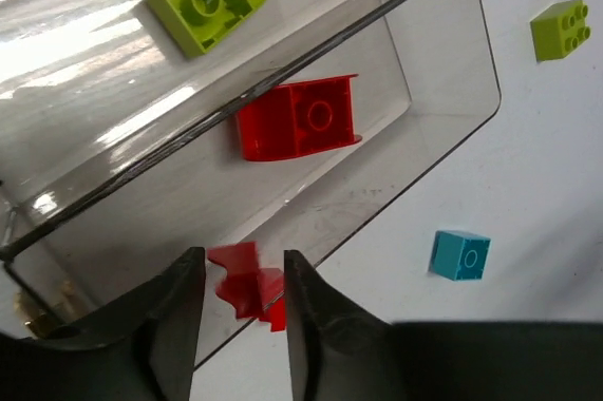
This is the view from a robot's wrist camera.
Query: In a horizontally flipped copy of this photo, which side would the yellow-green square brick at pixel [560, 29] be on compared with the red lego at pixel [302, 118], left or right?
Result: left
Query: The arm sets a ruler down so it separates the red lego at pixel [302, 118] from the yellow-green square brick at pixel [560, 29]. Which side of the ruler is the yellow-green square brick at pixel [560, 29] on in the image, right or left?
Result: right
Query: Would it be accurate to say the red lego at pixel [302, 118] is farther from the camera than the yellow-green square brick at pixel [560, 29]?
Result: no
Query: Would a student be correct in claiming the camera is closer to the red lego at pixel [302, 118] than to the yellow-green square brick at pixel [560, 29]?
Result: yes
